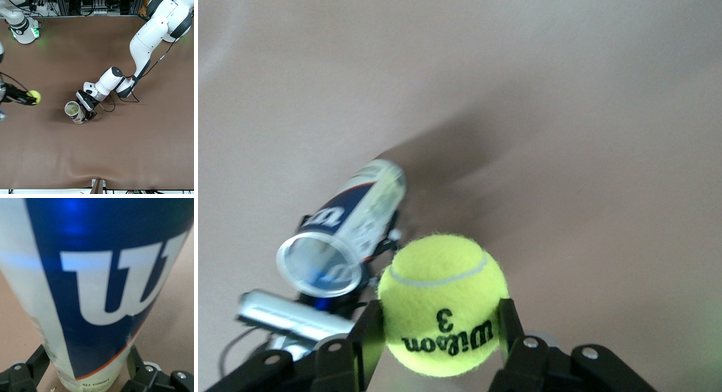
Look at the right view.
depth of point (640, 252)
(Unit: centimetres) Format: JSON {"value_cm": 48.4}
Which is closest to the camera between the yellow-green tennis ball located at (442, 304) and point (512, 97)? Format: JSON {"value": "yellow-green tennis ball located at (442, 304)"}
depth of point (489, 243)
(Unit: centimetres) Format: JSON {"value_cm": 51.0}
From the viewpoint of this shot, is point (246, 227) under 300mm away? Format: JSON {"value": false}
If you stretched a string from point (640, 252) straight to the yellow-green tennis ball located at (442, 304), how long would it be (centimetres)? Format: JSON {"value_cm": 45.0}
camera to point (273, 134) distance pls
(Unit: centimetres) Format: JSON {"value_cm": 46.5}
